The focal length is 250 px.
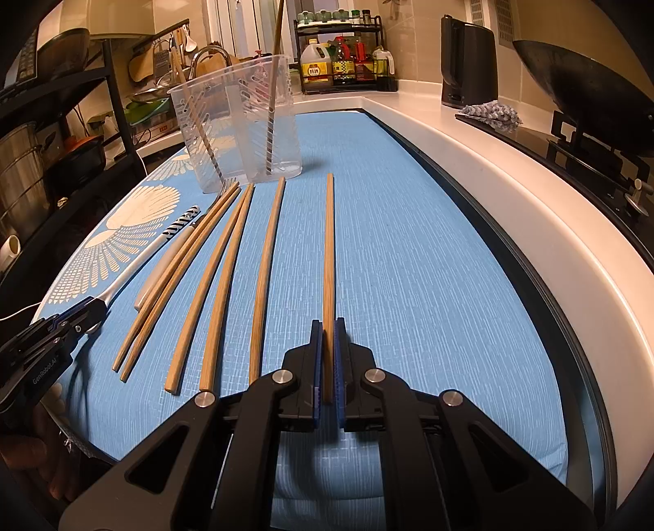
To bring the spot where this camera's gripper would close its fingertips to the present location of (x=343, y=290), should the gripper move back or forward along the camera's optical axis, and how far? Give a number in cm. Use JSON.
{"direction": "forward", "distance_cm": 2.2}

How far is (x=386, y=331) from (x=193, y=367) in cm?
10.6

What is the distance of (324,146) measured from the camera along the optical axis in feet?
1.215

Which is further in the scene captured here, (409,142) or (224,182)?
(409,142)

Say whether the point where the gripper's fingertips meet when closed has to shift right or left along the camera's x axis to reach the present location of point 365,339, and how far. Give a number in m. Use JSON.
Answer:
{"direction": "right", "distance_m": 0.019}

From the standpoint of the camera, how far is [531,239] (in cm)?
12.1

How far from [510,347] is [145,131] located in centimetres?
141.7

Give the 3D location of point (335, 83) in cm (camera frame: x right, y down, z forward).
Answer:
(3.7, -80.3, 87.7)

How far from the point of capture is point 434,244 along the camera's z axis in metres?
0.175

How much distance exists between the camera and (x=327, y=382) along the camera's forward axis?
10.9cm

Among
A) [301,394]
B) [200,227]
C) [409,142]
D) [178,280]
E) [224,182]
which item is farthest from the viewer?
[409,142]

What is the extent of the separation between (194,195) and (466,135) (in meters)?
0.352

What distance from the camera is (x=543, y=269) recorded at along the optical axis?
0.112 m

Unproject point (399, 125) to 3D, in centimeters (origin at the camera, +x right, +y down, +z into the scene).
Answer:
(11.8, -23.0, 34.8)

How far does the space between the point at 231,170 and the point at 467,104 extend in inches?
20.88

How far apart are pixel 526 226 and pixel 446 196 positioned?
0.380 ft

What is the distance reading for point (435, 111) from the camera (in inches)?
14.66

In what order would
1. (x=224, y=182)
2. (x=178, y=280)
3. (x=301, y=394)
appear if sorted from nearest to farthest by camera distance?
(x=301, y=394) < (x=178, y=280) < (x=224, y=182)

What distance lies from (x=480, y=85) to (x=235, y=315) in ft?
2.123

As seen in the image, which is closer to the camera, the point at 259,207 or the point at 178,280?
the point at 178,280

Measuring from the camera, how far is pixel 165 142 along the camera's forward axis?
2.121 ft

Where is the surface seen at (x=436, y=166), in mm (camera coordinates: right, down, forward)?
(127, -116, 254)

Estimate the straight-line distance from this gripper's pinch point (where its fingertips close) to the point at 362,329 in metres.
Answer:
0.018

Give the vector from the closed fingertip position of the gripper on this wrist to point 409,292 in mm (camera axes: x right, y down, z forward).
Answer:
(48, -21, 16)

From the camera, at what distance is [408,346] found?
0.391 feet

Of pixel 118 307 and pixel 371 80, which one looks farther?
pixel 371 80

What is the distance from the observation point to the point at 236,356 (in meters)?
0.122
